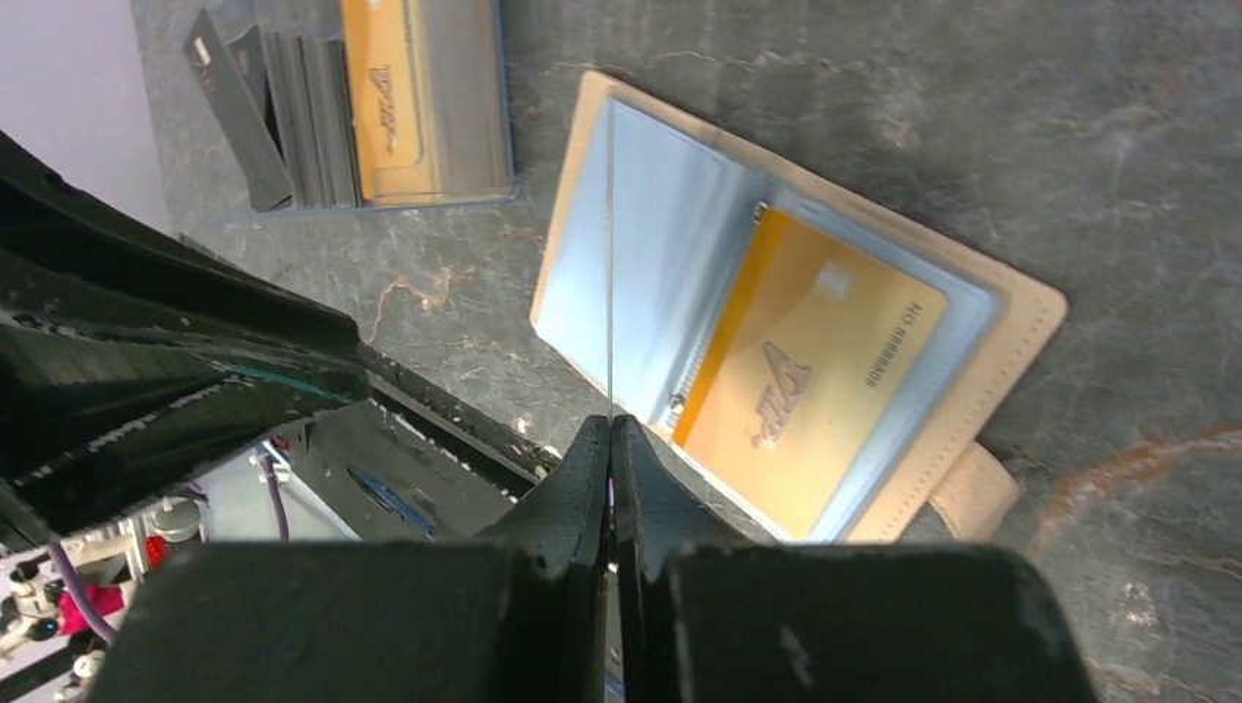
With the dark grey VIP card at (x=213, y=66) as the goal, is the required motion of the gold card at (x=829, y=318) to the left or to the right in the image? Left.
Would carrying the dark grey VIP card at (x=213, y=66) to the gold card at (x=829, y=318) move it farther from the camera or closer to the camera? Closer.
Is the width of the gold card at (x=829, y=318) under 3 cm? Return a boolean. False
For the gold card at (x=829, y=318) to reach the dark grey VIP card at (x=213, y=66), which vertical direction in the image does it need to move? Up.
